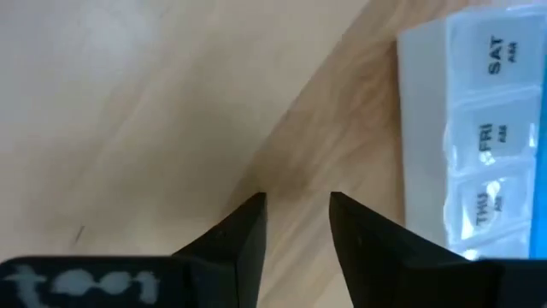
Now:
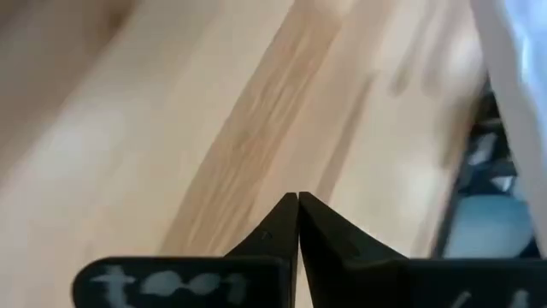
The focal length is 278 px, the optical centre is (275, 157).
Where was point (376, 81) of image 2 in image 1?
out of view
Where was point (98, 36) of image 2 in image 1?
out of view
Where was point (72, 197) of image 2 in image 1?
[61, 130]
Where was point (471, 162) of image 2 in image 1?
out of view
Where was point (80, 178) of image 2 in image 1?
[76, 97]
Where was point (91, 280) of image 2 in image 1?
on the gripper
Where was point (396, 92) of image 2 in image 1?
out of view
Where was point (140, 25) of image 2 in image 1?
out of view
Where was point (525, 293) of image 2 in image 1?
on the gripper
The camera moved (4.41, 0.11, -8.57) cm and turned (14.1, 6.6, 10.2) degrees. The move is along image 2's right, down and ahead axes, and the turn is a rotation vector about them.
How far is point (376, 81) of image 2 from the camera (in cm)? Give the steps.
Match in image 1: out of view, so can't triangulate
Depth: about 25.6 cm
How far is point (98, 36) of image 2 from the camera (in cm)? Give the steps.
Match in image 1: out of view, so can't triangulate
Depth: about 17.4 cm
